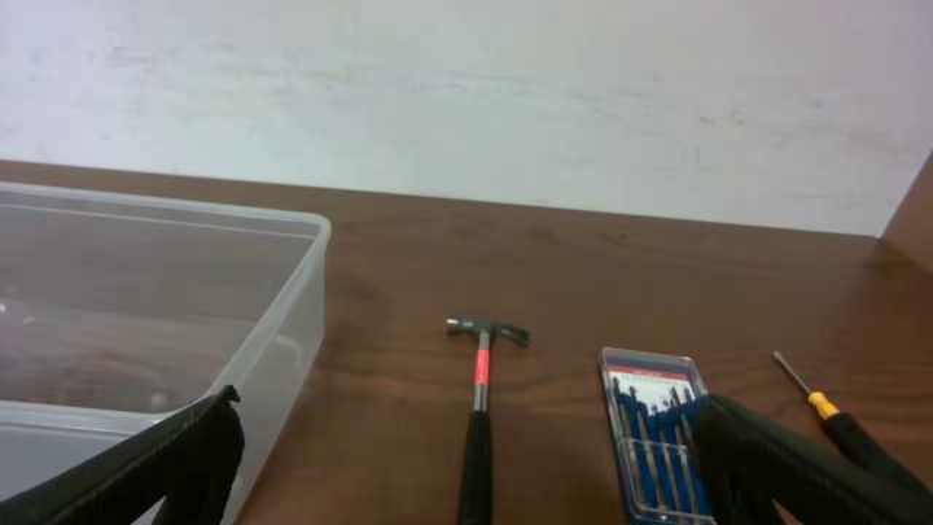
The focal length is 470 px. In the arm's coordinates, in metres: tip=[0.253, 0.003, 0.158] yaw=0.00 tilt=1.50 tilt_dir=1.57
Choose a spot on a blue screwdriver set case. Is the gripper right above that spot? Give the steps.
Blue screwdriver set case: pixel (655, 429)
Where the gripper would land: below the picture
Offset right in the picture ≈ 0.136 m
Offset up in the picture ≈ 0.155 m
Picture right, in the arm's axes = (cos(yaw), sin(yaw)) = (cos(0.00), sin(0.00)) = (1.000, 0.000)
Picture up, in the arm's axes = (-sin(yaw), cos(yaw)) = (0.000, 1.000)
Move = offset right × picture right + offset up × picture up = 0.136 × (1.000, 0.000) + 0.155 × (0.000, 1.000) = (0.136, 0.155) m
Target = tip + move = (0.253, 0.003) + (0.136, 0.155) = (0.389, 0.158) m
Distance to move = √(0.136² + 0.155²) = 0.206 m
Lined up (within 0.02 m)? 0.206 ≥ 0.02, so no
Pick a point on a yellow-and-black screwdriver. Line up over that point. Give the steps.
Yellow-and-black screwdriver: pixel (824, 409)
Where the gripper would land: below the picture
Offset right in the picture ≈ 0.263 m
Offset up in the picture ≈ 0.176 m
Picture right, in the arm's axes = (cos(yaw), sin(yaw)) = (cos(0.00), sin(0.00)) = (1.000, 0.000)
Picture up, in the arm's axes = (-sin(yaw), cos(yaw)) = (0.000, 1.000)
Move = offset right × picture right + offset up × picture up = 0.263 × (1.000, 0.000) + 0.176 × (0.000, 1.000) = (0.263, 0.176) m
Target = tip + move = (0.253, 0.003) + (0.263, 0.176) = (0.516, 0.179) m
Distance to move = √(0.263² + 0.176²) = 0.316 m
Lined up before moving (within 0.02 m)? 0.316 ≥ 0.02, so no
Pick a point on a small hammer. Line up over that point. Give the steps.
Small hammer: pixel (481, 409)
Where the gripper would land: below the picture
Offset right in the picture ≈ 0.021 m
Offset up in the picture ≈ 0.166 m
Picture right, in the arm's axes = (cos(yaw), sin(yaw)) = (cos(0.00), sin(0.00)) = (1.000, 0.000)
Picture up, in the arm's axes = (-sin(yaw), cos(yaw)) = (0.000, 1.000)
Move = offset right × picture right + offset up × picture up = 0.021 × (1.000, 0.000) + 0.166 × (0.000, 1.000) = (0.021, 0.166) m
Target = tip + move = (0.253, 0.003) + (0.021, 0.166) = (0.274, 0.169) m
Distance to move = √(0.021² + 0.166²) = 0.167 m
Lined up before moving (within 0.02 m)? 0.167 ≥ 0.02, so no
